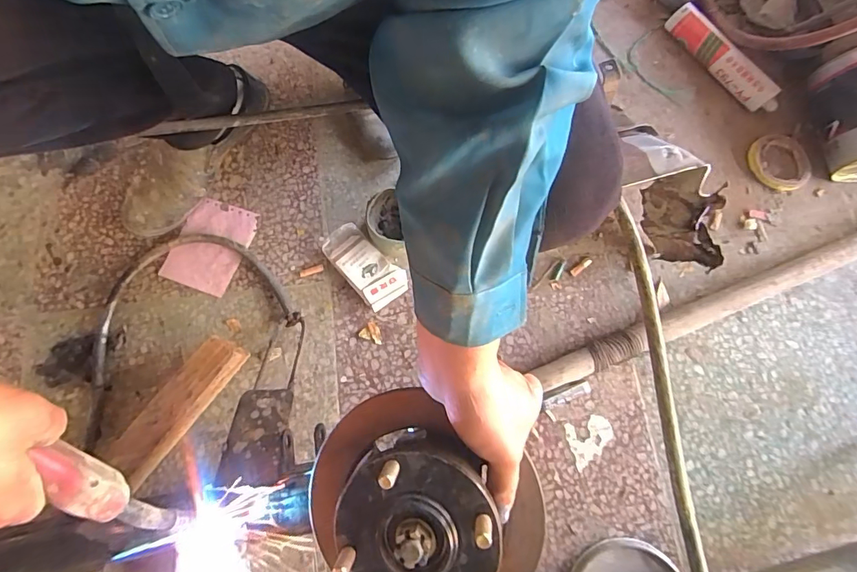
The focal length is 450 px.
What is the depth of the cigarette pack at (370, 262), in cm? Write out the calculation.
Opposite edges: (335, 230), (396, 299)
True size ≈ 12.9 cm
Apparent size = √((396 − 335)² + (299 − 230)²) = 92 px
Distance = focal length × true size / apparent size = 450 × 12.9 / 92 = 63.1 cm
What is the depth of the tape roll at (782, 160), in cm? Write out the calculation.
Opposite edges: (746, 163), (810, 163)
True size ≈ 10.1 cm
Apparent size = 810 − 746 = 64 px
Distance = focal length × true size / apparent size = 450 × 10.1 / 64 = 71.0 cm
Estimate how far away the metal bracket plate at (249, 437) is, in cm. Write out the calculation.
Opposite edges: (254, 389), (254, 486)
True size ≈ 10.5 cm
Apparent size = 486 − 389 = 97 px
Distance = focal length × true size / apparent size = 450 × 10.5 / 97 = 48.7 cm
